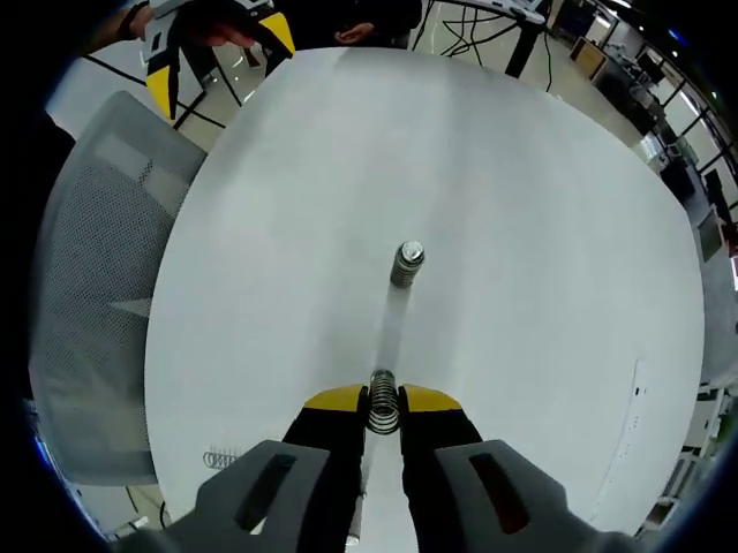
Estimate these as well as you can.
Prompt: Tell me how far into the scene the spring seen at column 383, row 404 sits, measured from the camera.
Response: 0.103 m.

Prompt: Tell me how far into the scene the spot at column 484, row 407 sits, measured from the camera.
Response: 0.159 m.

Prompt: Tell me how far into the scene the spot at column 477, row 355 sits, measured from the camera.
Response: 0.168 m.

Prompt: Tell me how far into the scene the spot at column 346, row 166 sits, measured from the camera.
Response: 0.203 m.

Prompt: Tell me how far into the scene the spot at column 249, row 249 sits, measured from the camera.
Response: 0.184 m.

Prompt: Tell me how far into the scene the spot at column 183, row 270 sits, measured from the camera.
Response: 0.179 m.

